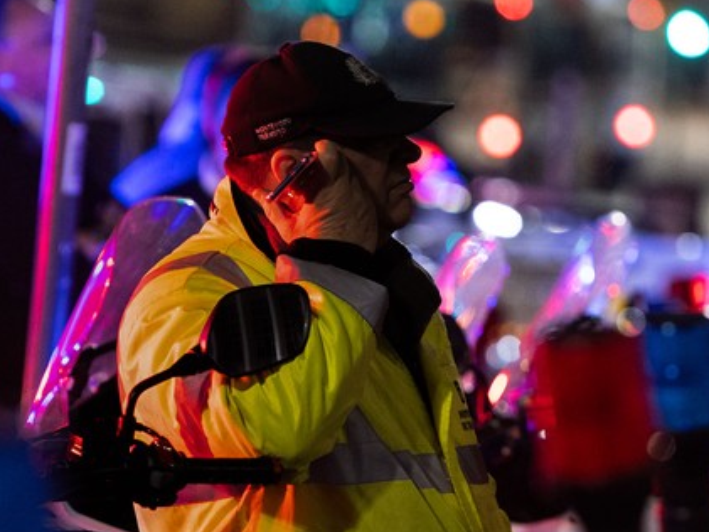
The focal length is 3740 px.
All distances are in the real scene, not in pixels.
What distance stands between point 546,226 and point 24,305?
24998 millimetres

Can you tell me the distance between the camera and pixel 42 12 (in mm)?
12163

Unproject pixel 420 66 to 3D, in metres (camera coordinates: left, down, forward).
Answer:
(-1.05, -3.18, 59.61)

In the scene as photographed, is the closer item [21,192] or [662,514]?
[662,514]

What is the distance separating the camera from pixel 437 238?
3245 cm

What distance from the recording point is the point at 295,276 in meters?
5.87

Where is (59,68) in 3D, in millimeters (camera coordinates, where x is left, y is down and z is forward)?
(810, -544, 10282)

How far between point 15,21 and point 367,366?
6.20 m

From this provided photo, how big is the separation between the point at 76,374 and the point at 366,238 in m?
0.74

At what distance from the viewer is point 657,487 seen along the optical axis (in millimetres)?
8288

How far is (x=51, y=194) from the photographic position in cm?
1035

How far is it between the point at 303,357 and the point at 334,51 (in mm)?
941

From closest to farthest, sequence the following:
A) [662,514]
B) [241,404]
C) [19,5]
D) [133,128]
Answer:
[241,404], [662,514], [19,5], [133,128]

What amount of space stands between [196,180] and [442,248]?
14.4 meters

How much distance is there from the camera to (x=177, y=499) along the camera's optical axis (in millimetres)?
5950

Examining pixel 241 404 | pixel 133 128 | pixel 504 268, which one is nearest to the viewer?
pixel 241 404

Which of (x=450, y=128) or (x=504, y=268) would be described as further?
(x=450, y=128)

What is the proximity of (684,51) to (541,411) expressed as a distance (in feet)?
79.2

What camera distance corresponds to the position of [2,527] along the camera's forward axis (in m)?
4.22

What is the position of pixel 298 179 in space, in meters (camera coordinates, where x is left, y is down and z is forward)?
(0.09, -0.14, 6.12)

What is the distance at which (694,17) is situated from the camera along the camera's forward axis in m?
29.1

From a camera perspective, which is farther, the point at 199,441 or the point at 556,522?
the point at 556,522

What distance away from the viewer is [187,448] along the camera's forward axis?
19.3 feet
